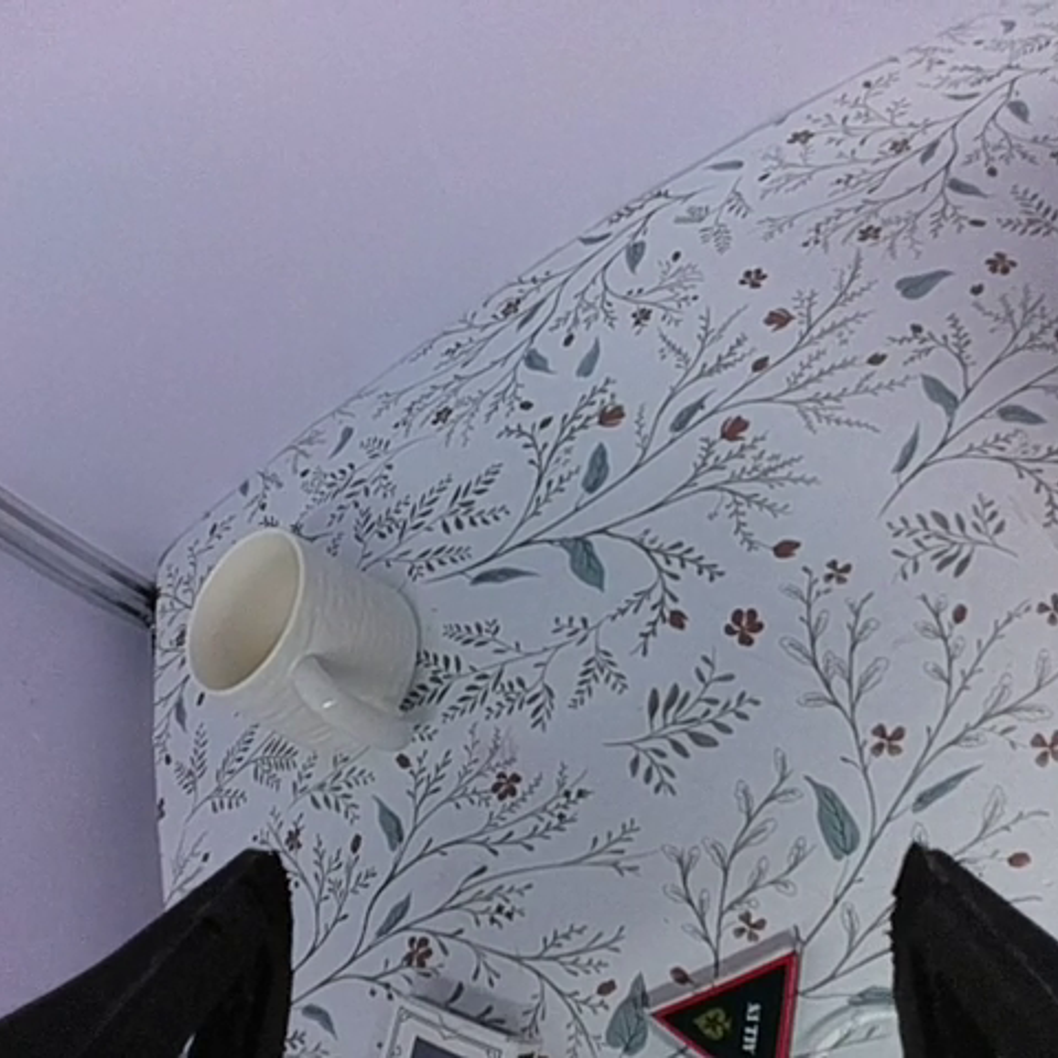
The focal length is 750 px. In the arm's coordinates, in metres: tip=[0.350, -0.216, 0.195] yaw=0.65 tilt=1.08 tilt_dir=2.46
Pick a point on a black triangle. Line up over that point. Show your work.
Black triangle: at (739, 1019)
Spot straight below the gripper: (809, 927)
Gap right in the image ~ -0.028 m
Gap up in the image ~ -0.033 m
Image right, in the arm's axes = (cos(yaw), sin(yaw)) = (cos(0.65), sin(0.65)) = (0.796, 0.605)
Image up, in the arm's axes = (-sin(yaw), cos(yaw)) = (-0.605, 0.796)
Move = gap right * image right + gap up * image up = -0.028 * (0.796, 0.605) + (-0.033) * (-0.605, 0.796) = (-0.002, -0.043) m
New position = tip + move = (0.350, -0.216) + (-0.002, -0.043) = (0.348, -0.259) m
Distance to move = sqrt((-0.002)**2 + (-0.043)**2) = 0.043 m
Lined up before moving (within 0.02 m)? 0.043 >= 0.02, so no
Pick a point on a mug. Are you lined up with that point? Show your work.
Mug: at (298, 640)
Spot straight below the gripper: (809, 927)
Gap right in the image ~ -0.196 m
Gap up in the image ~ 0.122 m
Image right, in the arm's axes = (cos(yaw), sin(yaw)) = (cos(0.65), sin(0.65)) = (0.796, 0.605)
Image up, in the arm's axes = (-sin(yaw), cos(yaw)) = (-0.605, 0.796)
Move = gap right * image right + gap up * image up = -0.196 * (0.796, 0.605) + 0.122 * (-0.605, 0.796) = (-0.230, -0.021) m
New position = tip + move = (0.350, -0.216) + (-0.230, -0.021) = (0.120, -0.237) m
Distance to move = sqrt((-0.230)**2 + (-0.021)**2) = 0.231 m
Lined up (within 0.02 m)? 0.231 >= 0.02, so no
